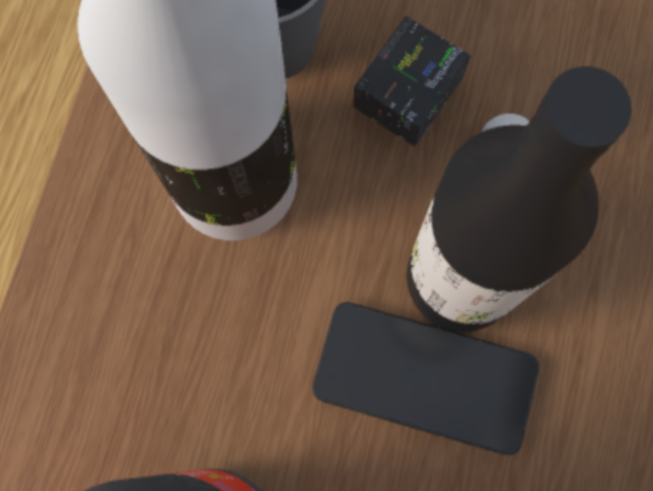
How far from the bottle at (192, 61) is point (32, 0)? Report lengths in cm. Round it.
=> 120 cm.
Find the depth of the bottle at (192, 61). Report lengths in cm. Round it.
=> 36 cm.
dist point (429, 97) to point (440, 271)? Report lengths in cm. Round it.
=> 16 cm.
